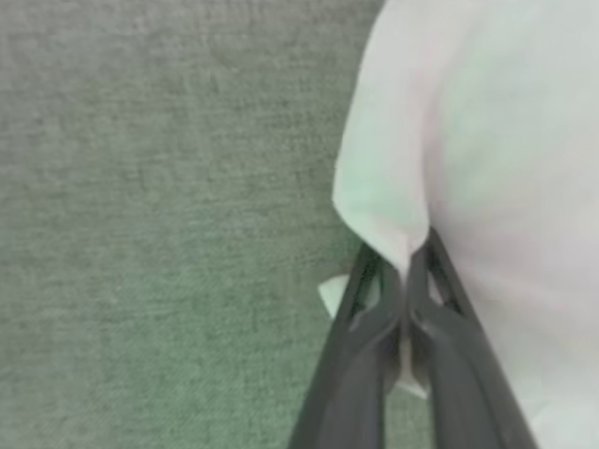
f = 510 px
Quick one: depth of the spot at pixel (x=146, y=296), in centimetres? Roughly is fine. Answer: approximately 12 cm
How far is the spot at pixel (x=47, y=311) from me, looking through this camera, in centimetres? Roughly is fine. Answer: approximately 12 cm
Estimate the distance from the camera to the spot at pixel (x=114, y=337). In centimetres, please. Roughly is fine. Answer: approximately 12 cm
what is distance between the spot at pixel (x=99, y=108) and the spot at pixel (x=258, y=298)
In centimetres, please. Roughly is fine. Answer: approximately 5 cm
